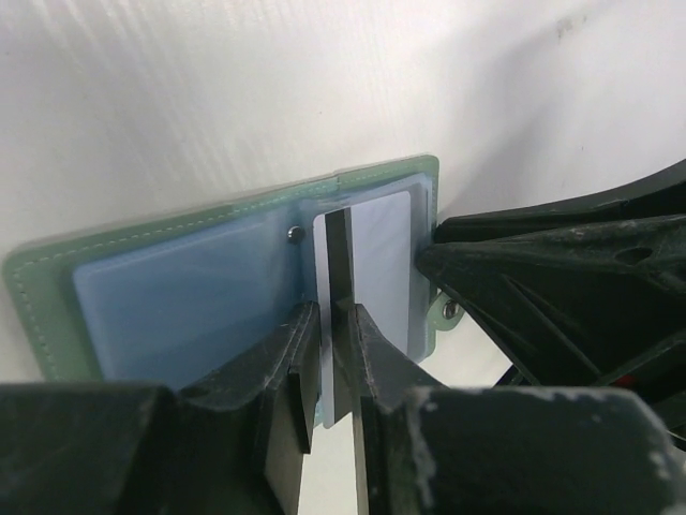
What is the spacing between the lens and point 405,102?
0.551ft

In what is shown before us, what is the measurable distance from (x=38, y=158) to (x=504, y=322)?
16.1 cm

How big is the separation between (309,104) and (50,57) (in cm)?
7.2

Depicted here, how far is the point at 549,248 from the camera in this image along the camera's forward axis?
0.149 meters

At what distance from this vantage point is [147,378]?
0.128 metres

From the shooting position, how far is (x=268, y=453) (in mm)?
63

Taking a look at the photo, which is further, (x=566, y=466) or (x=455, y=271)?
(x=455, y=271)

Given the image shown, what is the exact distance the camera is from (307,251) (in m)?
0.151

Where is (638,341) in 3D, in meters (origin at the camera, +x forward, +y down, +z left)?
(0.137, 0.026, -0.096)

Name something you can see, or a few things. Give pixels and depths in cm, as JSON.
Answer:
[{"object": "card holder", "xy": [161, 290], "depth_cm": 12.3}]

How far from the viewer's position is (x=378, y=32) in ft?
0.494

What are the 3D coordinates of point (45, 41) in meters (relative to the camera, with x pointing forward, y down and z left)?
(0.093, -0.049, 0.068)

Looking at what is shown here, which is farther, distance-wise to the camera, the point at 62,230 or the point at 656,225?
the point at 656,225

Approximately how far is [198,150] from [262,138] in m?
0.021

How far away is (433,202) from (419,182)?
16 millimetres

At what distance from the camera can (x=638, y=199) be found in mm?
154

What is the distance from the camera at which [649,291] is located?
130 mm

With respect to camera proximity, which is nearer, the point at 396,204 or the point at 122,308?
the point at 122,308
